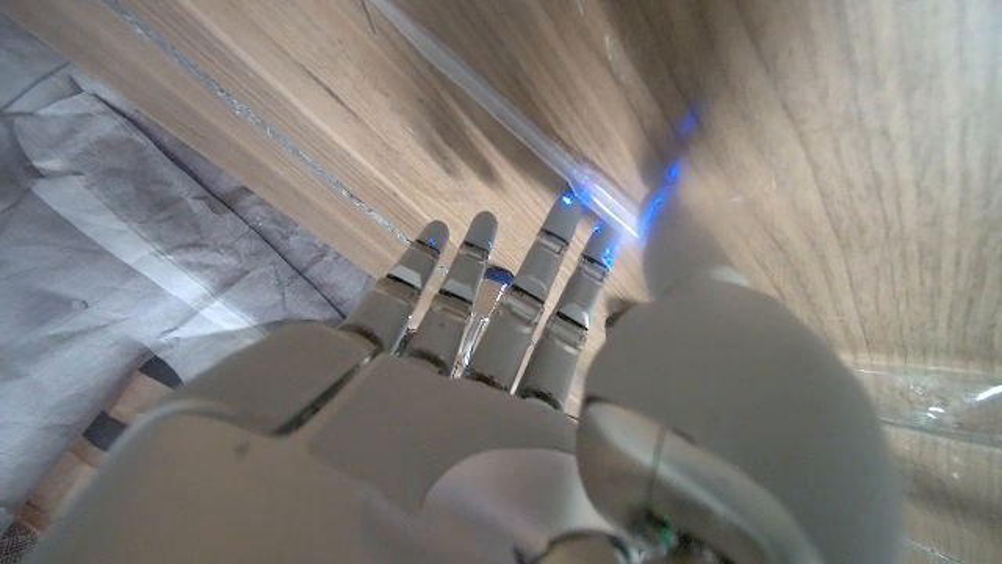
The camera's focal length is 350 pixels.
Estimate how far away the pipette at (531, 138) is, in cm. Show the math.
True span ≈ 12.1 cm
Opposite edges: (396, 28), (637, 225)
Span in pixels = √((637 - 396)² + (225 - 28)²) = 311 px
Distance from the camera = focal length · true span / span in pixels = 350 · 12.1 / 311 = 13.6 cm
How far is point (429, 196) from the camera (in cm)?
23.9
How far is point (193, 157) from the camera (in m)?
0.44
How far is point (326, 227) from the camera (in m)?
0.45
